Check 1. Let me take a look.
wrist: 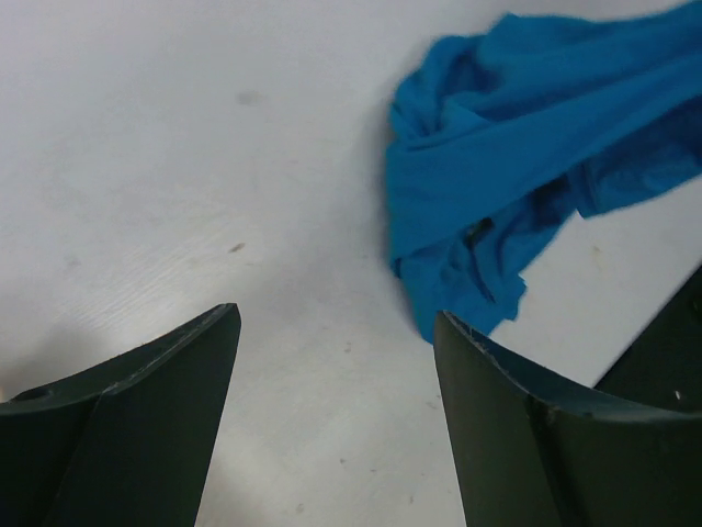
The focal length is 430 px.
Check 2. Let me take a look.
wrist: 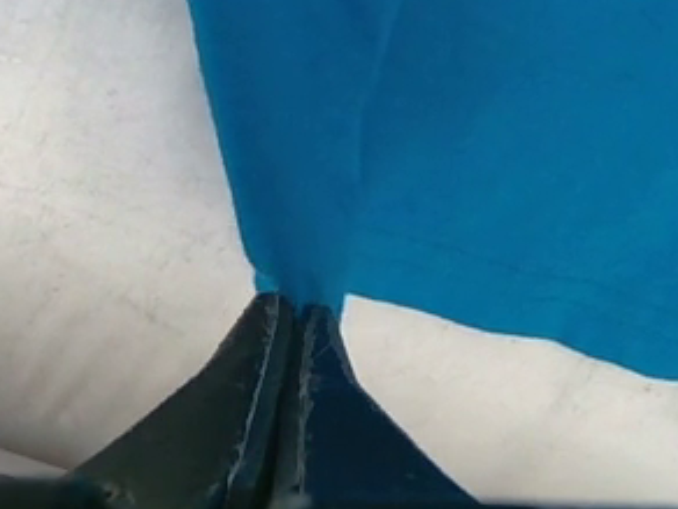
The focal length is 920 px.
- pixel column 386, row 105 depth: 0.193 m
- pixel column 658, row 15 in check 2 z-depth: 0.184 m
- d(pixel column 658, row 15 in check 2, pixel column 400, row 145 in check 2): 0.059 m
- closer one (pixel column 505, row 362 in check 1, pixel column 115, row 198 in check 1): pixel column 505, row 362 in check 1
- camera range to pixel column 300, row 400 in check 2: 0.101 m
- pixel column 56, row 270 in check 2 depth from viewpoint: 0.216 m
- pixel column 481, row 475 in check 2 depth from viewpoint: 0.276 m
